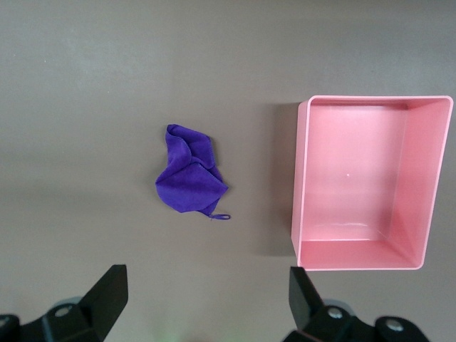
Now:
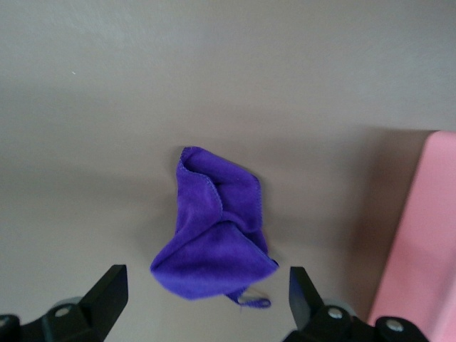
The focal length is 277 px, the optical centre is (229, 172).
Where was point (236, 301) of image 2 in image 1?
[208, 215]
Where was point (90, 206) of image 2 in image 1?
[119, 165]
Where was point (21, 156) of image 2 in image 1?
[81, 140]
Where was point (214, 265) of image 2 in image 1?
[189, 186]
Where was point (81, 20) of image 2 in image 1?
[111, 65]
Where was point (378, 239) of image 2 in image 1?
[285, 168]
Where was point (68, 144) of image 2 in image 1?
[106, 130]
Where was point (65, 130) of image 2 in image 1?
[104, 122]
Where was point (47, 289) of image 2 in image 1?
[96, 221]
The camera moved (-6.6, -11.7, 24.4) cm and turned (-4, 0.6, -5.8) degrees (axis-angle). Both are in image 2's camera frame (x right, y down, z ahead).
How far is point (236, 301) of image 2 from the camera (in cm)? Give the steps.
Match in image 1: (208, 215)
Lens distortion: small
Corrected for the turn = (208, 215) rotated by (4, -0.6, 5.8) degrees = (202, 193)
Disparity in y = 193 − 301 = -108 px
Pixels from centre = 193 − 172 = 21 px
Depth = (focal length × move down − pixels from centre × move ahead) / disparity = (277 × (-11.7) − 21 × 24.4) / (-108) = (-3240.9 − 512.4) / (-108) = -3753.3 / (-108) = 34.8 cm
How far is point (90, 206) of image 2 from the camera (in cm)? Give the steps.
Match in image 1: (119, 165)
Lens distortion: small
Corrected for the turn = (119, 165) rotated by (4, -0.6, 5.8) degrees = (117, 134)
Disparity in y = 134 − 206 = -72 px
Pixels from centre = 134 − 172 = -38 px
Depth = (focal length × move down − pixels from centre × move ahead) / disparity = (277 × (-11.7) − (-38) × 24.4) / (-72) = (-3240.9 − (-927.2)) / (-72) = -2313.7 / (-72) = 32.1 cm
